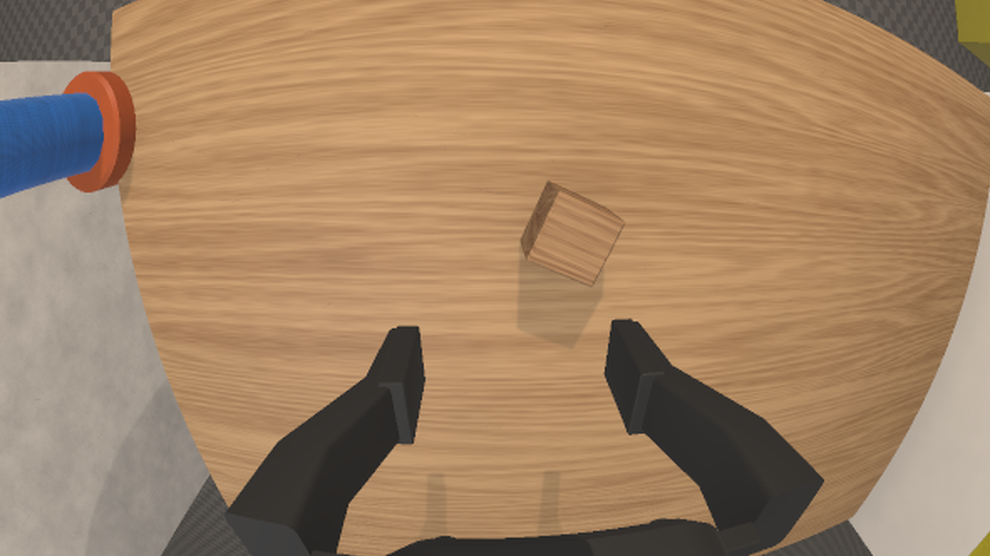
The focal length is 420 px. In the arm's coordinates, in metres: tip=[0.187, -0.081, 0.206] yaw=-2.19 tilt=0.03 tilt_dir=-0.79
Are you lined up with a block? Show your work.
Block: at (570, 235)
Going straight down, the gripper lands at: (501, 255)
Offset right in the image ≈ 0.033 m
Offset up in the image ≈ 0.023 m
Image right, in the arm's axes = (cos(yaw), sin(yaw)) = (cos(-2.19), sin(-2.19)) = (-0.580, -0.814)
Image up, in the arm's axes = (-sin(yaw), cos(yaw)) = (0.814, -0.580)
Move = offset right × image right + offset up × image up = 0.033 × (-0.580, -0.814) + 0.023 × (0.814, -0.580) = (0.000, -0.040) m
New position = tip + move = (0.187, -0.081) + (0.000, -0.040) = (0.187, -0.121) m
Length of the move = √(0.000² + (-0.040)²) = 0.040 m
Lined up (within 0.02 m)? 0.040 ≥ 0.02, so no
